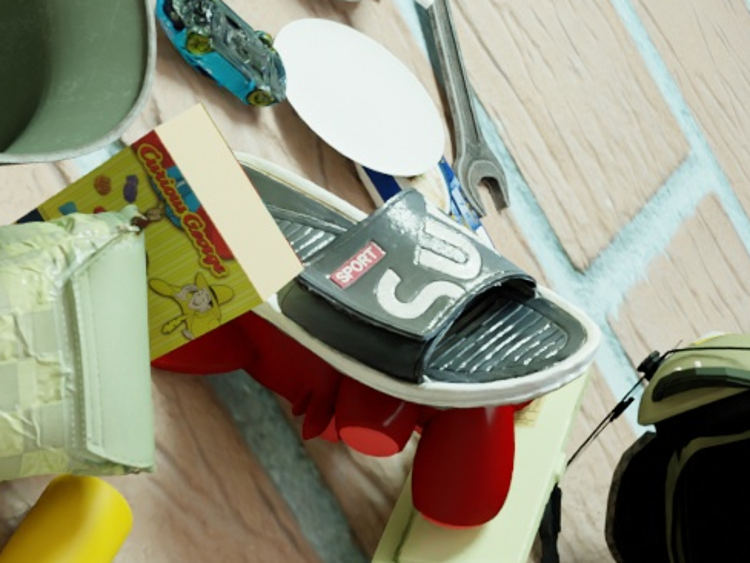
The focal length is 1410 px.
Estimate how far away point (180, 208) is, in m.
0.641
